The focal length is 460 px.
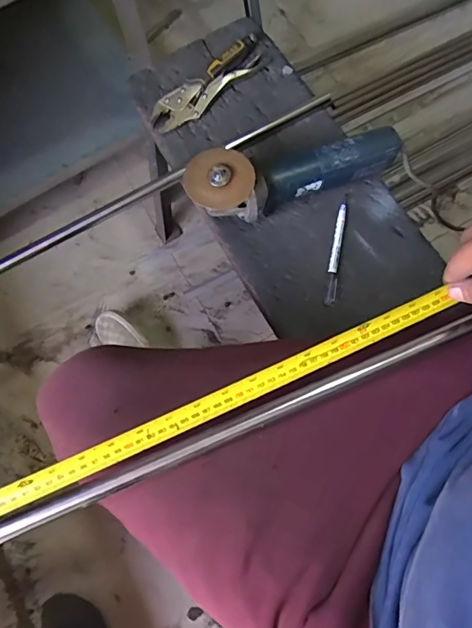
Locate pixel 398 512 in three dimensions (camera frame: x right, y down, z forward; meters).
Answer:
(0.130, 0.159, 0.371)

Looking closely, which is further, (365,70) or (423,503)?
(365,70)

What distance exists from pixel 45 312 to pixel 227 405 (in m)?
0.785

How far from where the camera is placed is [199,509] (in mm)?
391

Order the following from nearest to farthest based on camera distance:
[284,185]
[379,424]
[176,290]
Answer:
[379,424]
[284,185]
[176,290]

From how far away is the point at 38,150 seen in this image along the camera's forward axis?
41.88 inches

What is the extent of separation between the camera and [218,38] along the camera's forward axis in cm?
74.7

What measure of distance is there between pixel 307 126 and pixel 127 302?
57.6 cm

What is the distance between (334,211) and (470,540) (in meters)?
0.489

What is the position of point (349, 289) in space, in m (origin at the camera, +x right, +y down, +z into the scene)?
(0.155, -0.034, 0.633)

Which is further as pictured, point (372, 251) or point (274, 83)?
point (274, 83)

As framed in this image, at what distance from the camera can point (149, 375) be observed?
1.421 ft

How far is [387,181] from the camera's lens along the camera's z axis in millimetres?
1067

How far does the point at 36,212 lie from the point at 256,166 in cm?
72.7

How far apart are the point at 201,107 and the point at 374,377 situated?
0.508m

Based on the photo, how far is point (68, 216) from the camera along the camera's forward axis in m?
1.122

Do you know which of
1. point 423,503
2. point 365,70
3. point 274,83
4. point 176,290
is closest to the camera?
point 423,503

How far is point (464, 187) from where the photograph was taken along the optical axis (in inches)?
42.49

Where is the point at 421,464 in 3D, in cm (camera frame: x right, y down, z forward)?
(14.7, 12.0, 36.7)

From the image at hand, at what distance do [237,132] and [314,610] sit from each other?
2.025 ft

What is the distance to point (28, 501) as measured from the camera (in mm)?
371

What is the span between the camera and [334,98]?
46.94 inches

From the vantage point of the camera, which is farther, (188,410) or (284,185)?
(284,185)
